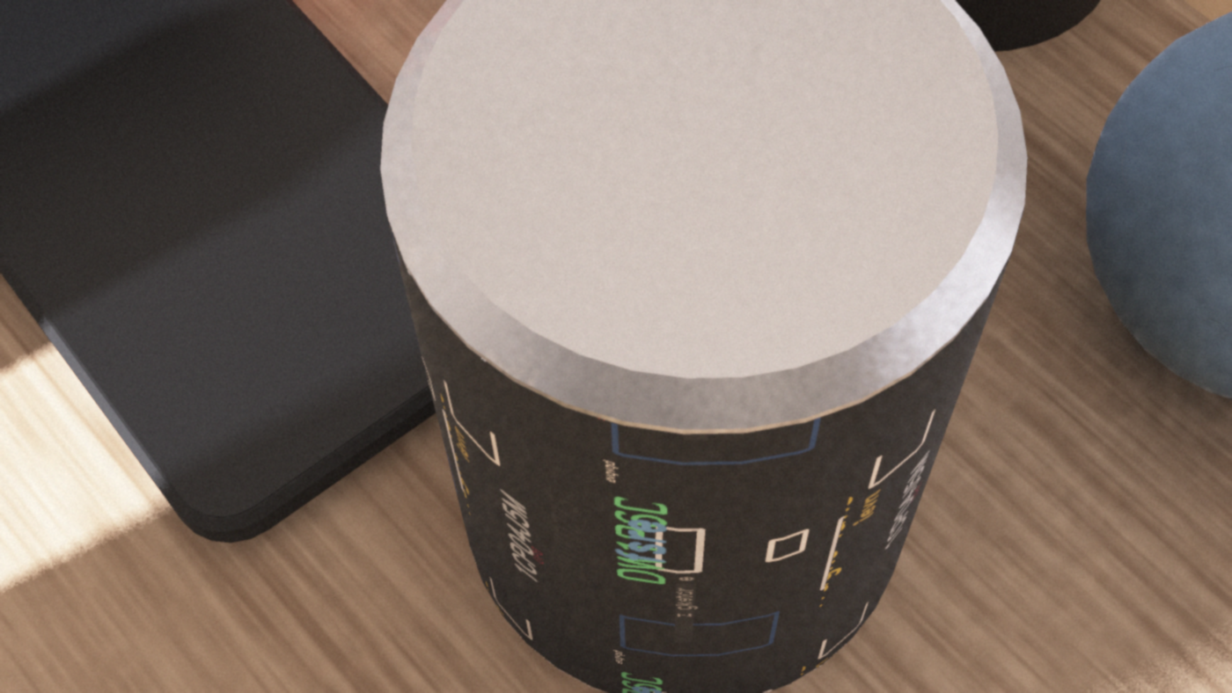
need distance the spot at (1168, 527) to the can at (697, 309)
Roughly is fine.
Approximately 0.14 metres.
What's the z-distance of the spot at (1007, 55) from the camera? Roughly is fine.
The camera is 0.33 metres from the spot at (1007, 55).
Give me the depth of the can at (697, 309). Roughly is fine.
I'd estimate 0.18 metres.
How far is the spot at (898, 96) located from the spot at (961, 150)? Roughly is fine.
About 0.01 metres, straight-line.
